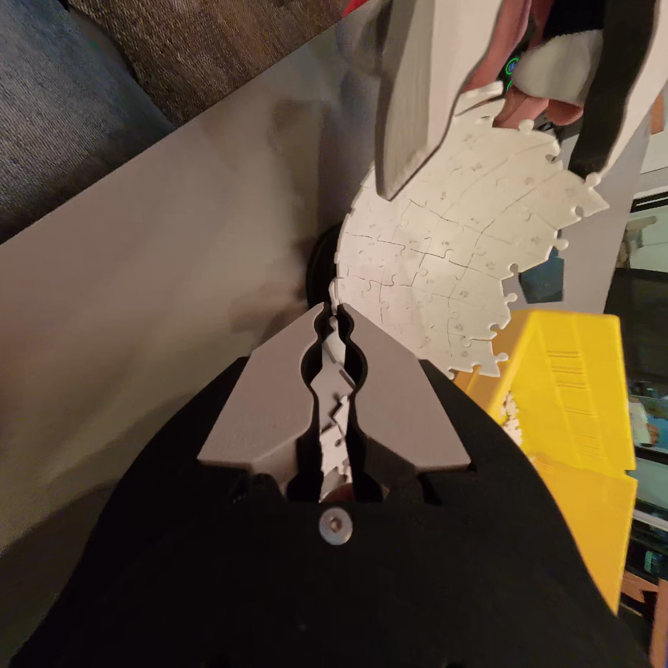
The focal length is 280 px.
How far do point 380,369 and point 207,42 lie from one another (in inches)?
42.75

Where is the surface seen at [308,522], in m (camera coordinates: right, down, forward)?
(-0.005, 0.034, 0.050)

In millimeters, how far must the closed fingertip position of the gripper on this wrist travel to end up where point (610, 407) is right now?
320

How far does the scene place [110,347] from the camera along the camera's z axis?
0.112m

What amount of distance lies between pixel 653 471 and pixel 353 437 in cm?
688.2

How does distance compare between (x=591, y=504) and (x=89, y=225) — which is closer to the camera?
(x=89, y=225)

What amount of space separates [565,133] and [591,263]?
11.91 inches

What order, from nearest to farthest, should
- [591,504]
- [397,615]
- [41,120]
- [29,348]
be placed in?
[397,615] → [29,348] → [41,120] → [591,504]

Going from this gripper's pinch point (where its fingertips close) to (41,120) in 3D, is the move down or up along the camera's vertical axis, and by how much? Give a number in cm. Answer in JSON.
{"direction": "up", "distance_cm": 7.7}

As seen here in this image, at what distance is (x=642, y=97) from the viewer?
0.357 ft

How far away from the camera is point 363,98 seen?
187mm

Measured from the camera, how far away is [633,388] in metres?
3.400

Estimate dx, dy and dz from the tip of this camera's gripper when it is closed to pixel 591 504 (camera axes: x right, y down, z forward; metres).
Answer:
(0.318, 0.226, 0.195)

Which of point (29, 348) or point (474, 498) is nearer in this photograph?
point (474, 498)

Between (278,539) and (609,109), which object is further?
(609,109)

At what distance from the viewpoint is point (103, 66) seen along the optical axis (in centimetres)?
14.4

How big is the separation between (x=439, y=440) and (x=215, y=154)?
0.152m

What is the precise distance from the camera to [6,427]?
0.314ft

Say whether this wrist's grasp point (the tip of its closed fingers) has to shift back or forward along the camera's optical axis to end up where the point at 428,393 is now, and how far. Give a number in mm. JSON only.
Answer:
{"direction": "back", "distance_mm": 71}

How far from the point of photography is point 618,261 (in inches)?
161.74

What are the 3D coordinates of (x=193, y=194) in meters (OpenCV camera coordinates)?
(-0.064, -0.063, 0.128)

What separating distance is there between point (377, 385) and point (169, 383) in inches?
3.77

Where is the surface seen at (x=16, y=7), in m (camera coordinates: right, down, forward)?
(-0.131, -0.135, 0.116)

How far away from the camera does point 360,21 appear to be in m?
0.182

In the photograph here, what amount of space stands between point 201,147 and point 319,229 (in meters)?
0.070

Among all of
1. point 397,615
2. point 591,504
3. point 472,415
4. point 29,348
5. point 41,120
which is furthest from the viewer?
point 591,504

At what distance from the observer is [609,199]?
2.236ft
